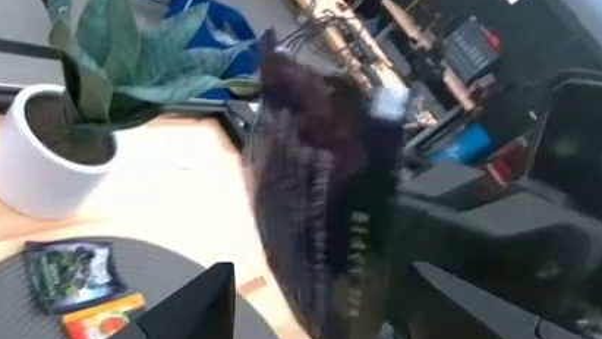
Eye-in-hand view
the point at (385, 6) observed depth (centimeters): 462
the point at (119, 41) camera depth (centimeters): 33
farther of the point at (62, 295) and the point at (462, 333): point at (62, 295)
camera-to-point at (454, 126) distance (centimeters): 418
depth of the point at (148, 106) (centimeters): 34
